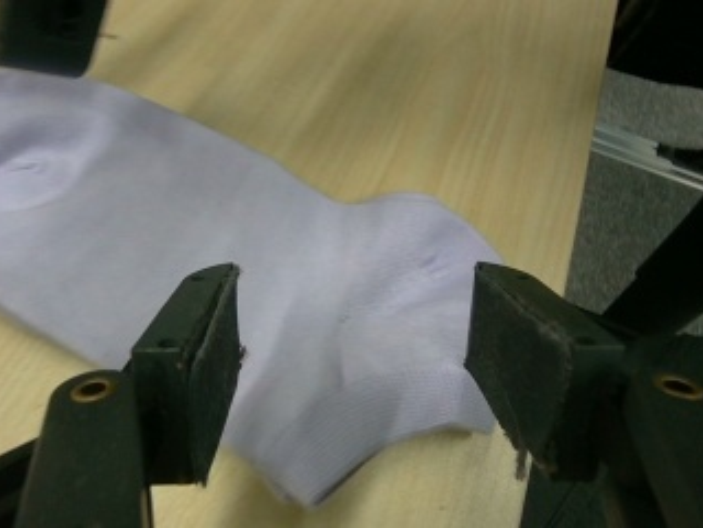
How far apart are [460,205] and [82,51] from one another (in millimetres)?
130

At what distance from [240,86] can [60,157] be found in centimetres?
7.4

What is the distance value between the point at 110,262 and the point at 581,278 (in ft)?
3.284

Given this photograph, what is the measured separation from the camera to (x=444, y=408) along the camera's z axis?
132 millimetres

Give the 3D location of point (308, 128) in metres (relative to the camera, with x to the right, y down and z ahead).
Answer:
(-0.017, -0.053, 0.185)

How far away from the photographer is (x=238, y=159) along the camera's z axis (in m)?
0.159

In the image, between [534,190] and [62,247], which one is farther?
[534,190]

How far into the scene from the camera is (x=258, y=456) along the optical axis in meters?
0.102

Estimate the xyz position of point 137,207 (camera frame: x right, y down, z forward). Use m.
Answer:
(-0.068, -0.018, 0.147)

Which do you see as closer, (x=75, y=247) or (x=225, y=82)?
(x=75, y=247)

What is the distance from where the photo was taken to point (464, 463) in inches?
5.38

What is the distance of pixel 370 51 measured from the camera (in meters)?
0.212

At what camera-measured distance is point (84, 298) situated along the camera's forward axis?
13.1cm

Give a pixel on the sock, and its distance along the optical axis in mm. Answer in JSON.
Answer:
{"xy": [183, 221], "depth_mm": 148}

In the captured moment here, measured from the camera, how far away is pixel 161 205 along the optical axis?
149 mm

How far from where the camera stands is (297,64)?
20.1 cm

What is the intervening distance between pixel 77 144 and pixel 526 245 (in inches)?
6.26

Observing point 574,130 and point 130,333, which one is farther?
point 574,130
